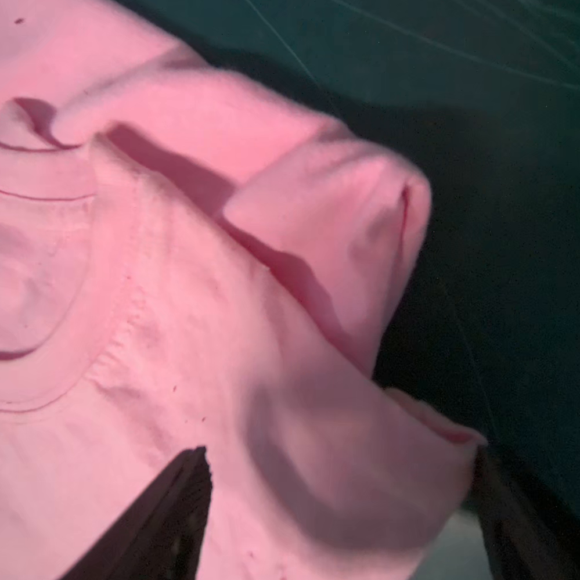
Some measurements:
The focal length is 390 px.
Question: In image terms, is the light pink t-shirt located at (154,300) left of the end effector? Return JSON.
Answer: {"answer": true}

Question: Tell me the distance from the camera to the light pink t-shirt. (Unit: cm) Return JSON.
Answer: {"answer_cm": 12.1}

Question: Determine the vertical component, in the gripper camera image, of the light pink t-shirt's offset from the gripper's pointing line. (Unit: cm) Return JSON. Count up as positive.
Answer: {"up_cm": 2.4}

